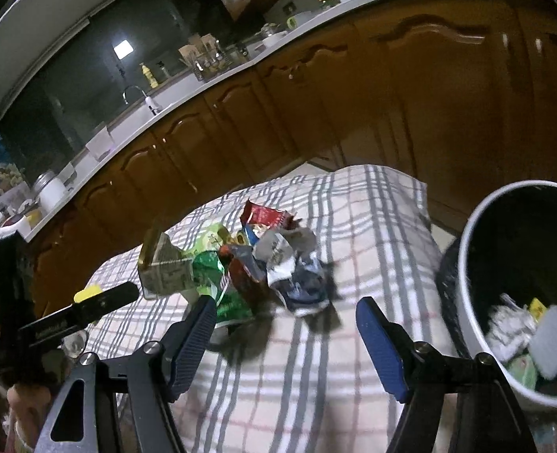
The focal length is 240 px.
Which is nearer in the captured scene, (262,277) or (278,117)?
(262,277)

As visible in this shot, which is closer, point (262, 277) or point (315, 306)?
point (315, 306)

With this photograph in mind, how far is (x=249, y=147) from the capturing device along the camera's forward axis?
1.427m

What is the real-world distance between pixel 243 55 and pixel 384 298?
73.02 inches

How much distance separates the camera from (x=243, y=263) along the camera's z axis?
0.206m

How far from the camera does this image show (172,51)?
1445 millimetres

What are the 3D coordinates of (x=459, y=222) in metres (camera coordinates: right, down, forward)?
(0.572, -0.018, 0.615)

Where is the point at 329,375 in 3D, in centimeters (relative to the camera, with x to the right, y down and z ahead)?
(3.7, 10.7, 15.0)

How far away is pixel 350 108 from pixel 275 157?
2.583ft

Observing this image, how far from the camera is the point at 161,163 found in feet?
4.181

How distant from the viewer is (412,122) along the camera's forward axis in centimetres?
56.9

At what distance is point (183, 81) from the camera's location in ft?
4.872

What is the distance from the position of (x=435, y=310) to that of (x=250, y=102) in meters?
1.446

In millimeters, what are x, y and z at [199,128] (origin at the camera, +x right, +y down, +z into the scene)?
(-456, -571, 1274)

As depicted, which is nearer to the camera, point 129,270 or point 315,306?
point 315,306

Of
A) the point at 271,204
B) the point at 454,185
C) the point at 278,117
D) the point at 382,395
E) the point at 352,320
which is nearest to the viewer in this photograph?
the point at 382,395

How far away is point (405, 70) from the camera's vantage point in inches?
18.11

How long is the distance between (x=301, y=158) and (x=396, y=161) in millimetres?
880

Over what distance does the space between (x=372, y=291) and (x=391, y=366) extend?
0.119m

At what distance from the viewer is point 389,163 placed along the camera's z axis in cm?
80.1

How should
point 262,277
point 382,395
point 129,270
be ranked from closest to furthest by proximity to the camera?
point 382,395
point 262,277
point 129,270

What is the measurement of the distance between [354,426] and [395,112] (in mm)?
744

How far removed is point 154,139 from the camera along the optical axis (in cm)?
120.2
